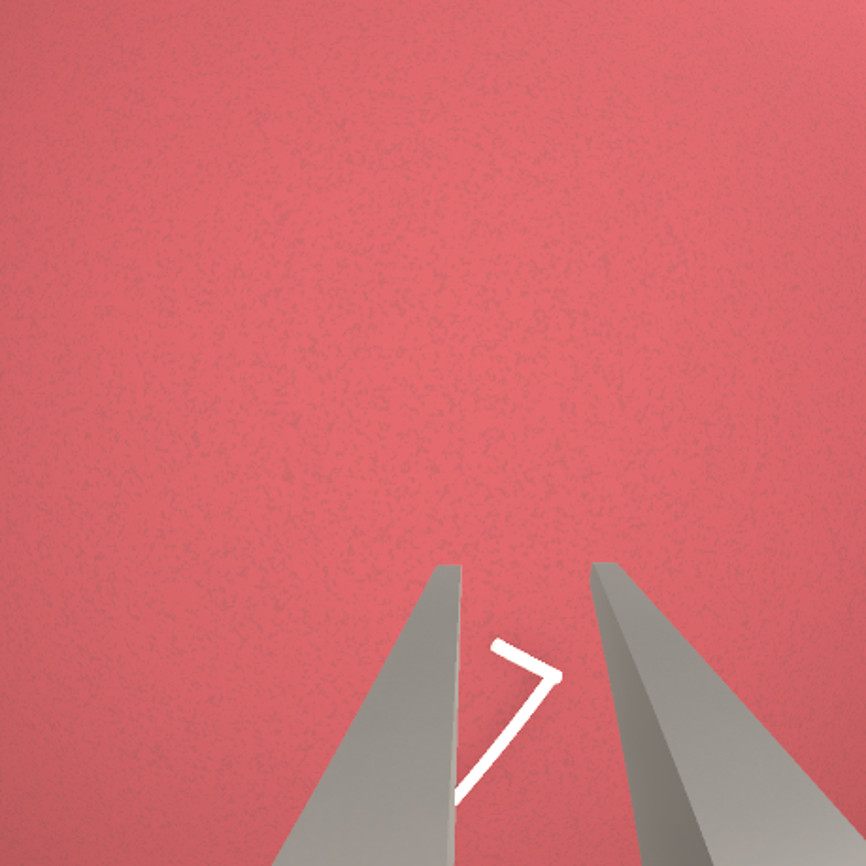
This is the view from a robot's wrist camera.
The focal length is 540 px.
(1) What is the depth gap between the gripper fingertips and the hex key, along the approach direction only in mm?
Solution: 17
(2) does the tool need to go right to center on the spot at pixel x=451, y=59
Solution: no
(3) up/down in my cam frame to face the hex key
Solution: down
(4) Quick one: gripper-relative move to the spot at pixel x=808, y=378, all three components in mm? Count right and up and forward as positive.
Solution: (+129, +27, +83)
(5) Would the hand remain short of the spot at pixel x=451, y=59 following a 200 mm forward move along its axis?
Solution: no
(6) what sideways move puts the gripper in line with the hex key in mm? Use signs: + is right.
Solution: +5
